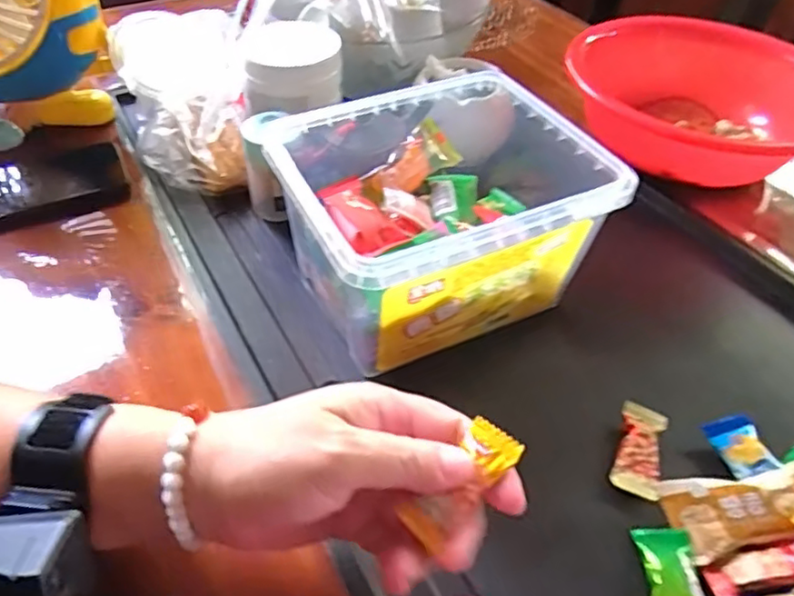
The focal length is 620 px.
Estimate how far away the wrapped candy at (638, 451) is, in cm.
36.7
